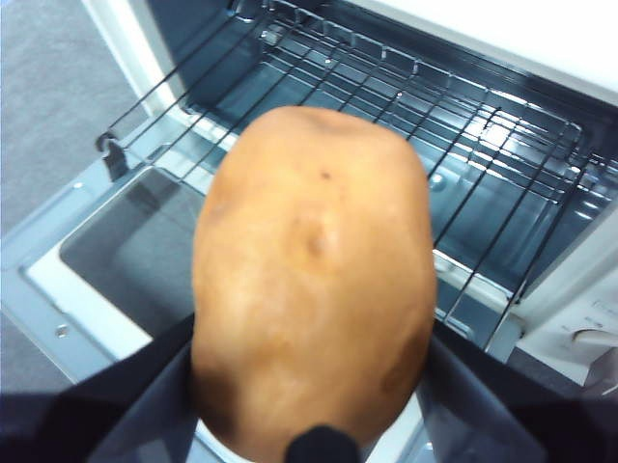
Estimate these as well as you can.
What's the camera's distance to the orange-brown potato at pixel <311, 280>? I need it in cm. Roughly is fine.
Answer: 8cm
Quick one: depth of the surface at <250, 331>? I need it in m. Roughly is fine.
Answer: 0.08m
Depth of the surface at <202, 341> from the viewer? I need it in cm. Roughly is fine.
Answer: 9cm
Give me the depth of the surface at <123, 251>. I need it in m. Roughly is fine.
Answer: 0.32m
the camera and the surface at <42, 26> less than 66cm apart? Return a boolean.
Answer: true
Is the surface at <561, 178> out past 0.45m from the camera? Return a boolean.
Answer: false
